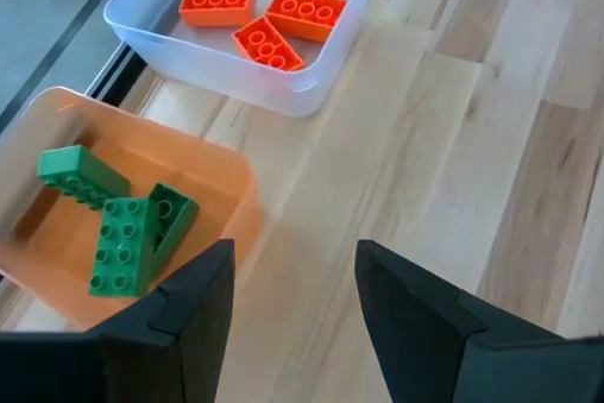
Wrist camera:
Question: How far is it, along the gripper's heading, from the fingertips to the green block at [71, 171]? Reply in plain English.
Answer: Around 14.1 centimetres forward.

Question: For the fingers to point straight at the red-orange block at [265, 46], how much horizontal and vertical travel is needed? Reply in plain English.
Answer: Roughly 1.2 centimetres left and 6.0 centimetres up.

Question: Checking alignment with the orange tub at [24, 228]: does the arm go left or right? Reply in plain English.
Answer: The orange tub? left.

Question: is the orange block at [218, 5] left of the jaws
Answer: Yep.

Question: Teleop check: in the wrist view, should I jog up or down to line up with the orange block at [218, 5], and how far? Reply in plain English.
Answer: Looks like 9.5 centimetres up.

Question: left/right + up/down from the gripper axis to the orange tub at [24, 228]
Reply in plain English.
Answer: The gripper should go 20.4 centimetres left and 7.6 centimetres down.

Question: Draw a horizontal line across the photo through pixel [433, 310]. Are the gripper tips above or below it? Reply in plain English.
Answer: The gripper tips appear above pixel [433, 310] in the photo.

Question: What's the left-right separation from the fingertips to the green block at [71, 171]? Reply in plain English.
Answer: It comes to 13.7 centimetres left.

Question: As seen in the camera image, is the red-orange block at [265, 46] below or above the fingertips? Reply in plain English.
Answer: In the camera image, the red-orange block at [265, 46] is above the fingertips.

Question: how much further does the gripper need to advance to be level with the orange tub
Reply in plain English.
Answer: 18.0 centimetres.

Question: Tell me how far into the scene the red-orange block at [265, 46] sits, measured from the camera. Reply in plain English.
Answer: Close to 30.9 centimetres.

